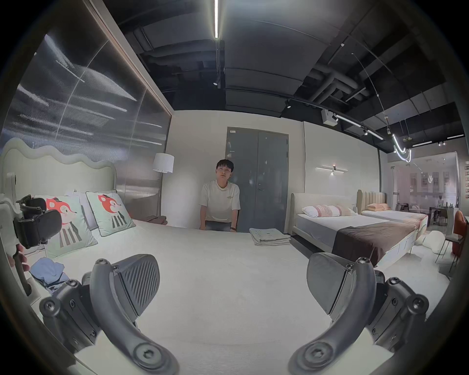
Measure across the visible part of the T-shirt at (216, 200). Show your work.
Real size ≈ 43.2 cm
Opposite edges: (200, 199), (239, 203)
Apparent size = sqrt((239 - 200)^2 + (203 - 199)^2) = 39 px
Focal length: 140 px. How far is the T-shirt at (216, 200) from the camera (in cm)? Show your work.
Distance = focal length * real size / apparent size = 140 * 43.2 / 39 = 155.1 cm
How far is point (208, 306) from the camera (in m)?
0.367
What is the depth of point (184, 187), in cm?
277.5
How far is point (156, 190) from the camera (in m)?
2.556
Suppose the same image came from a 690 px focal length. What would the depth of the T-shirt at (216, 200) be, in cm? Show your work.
Distance = focal length * real size / apparent size = 690 * 43.2 / 39 = 764.3 cm
